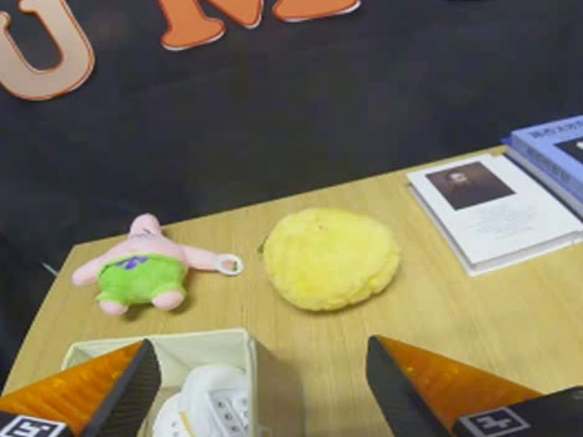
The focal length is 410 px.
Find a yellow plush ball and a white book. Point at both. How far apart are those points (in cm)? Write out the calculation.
Yellow plush ball: at (328, 245), depth ≈ 45.0 cm
White book: at (494, 211), depth ≈ 51.8 cm
Difference across the image ≈ 26.1 cm
Depth difference = 51.8 - 45.0 = 6.8 cm
Distance = √(difference across the image² + depth difference²) = √(26.1² + 6.8²) = 27.0 cm
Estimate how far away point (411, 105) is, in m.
0.74
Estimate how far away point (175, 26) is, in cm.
65.1
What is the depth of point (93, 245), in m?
0.82
